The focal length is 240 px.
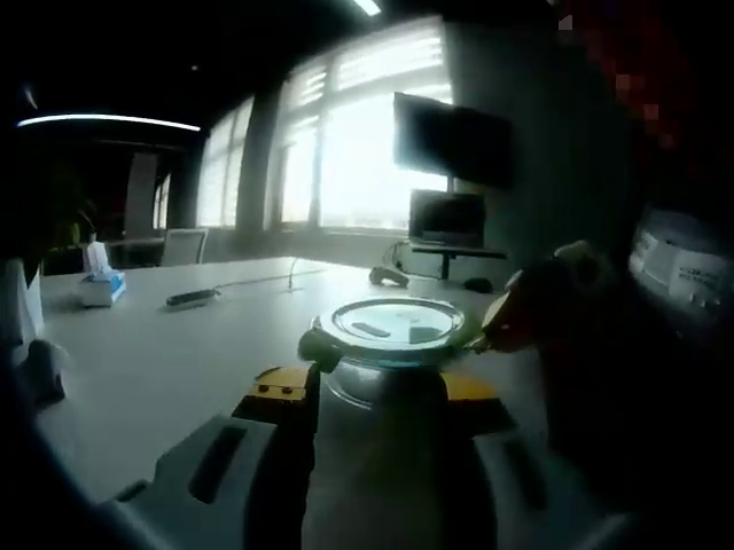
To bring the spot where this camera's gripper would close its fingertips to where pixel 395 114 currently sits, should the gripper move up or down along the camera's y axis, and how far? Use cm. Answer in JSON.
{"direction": "up", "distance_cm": 68.1}

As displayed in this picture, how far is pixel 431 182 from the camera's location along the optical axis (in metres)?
1.432

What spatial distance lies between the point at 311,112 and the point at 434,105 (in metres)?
1.482

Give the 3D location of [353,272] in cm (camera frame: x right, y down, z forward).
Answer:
(-7.8, 3.0, 96.9)

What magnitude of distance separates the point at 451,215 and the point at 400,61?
4.675 feet

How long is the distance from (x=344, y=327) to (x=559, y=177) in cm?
132.4

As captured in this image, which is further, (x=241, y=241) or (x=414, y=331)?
(x=241, y=241)

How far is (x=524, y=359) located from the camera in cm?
27.8

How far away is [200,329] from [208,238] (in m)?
3.430

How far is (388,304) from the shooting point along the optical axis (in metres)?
0.297

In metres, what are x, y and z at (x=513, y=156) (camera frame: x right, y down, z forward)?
(0.752, -0.582, 1.055)

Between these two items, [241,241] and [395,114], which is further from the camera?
[241,241]

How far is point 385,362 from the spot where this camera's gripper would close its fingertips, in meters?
0.049

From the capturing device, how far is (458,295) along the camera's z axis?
67.6 cm

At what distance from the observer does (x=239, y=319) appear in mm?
370

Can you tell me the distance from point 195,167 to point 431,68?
4414mm

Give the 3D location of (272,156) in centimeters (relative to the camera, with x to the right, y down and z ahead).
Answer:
(-101.5, -108.7, 211.8)

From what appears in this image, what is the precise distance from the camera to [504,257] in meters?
0.816

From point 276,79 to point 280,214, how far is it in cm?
175.5

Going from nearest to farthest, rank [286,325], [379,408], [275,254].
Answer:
[379,408], [286,325], [275,254]

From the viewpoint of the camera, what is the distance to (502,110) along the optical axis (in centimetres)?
105.3

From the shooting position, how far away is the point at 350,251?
164.9 centimetres

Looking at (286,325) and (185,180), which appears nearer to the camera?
(286,325)

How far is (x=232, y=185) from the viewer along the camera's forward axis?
2626 mm

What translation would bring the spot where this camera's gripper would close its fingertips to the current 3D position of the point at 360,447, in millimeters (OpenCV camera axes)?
(-7, 87, 20)

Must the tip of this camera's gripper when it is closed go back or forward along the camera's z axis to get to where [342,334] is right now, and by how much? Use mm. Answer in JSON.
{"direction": "forward", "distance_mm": 68}

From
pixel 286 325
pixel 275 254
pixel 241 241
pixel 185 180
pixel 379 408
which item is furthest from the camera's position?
pixel 185 180
